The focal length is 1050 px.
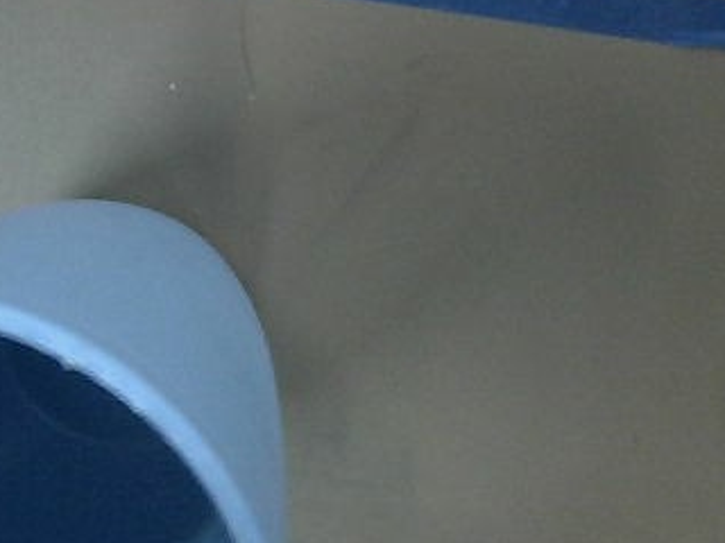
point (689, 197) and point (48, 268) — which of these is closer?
point (48, 268)

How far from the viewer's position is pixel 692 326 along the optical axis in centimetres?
20.9

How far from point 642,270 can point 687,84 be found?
0.04m

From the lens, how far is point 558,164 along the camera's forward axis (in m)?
0.20

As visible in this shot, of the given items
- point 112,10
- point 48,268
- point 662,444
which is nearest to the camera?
point 48,268

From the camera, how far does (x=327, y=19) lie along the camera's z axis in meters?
0.19

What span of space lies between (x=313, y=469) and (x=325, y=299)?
0.117ft

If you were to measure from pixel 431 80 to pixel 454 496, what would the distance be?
0.08 metres

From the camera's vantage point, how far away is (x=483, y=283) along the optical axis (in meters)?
0.21

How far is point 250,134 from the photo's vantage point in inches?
7.80

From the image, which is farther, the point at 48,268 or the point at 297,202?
the point at 297,202

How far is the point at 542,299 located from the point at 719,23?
59 mm

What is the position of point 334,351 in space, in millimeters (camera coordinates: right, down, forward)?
(-6, 16, 209)

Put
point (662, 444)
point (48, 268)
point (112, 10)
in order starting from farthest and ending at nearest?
1. point (662, 444)
2. point (112, 10)
3. point (48, 268)

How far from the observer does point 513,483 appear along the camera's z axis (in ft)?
0.71

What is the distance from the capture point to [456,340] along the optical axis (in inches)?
8.23

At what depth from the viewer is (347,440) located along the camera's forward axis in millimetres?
214

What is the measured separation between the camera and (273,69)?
7.68 inches

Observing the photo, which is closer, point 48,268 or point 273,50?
point 48,268

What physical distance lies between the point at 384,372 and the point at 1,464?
7.6 cm

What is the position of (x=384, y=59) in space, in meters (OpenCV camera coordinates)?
(0.004, -0.039, 0.195)

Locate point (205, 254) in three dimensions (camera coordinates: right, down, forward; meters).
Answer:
(-0.029, -0.003, 0.195)

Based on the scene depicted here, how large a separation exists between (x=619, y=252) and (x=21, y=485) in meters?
0.12
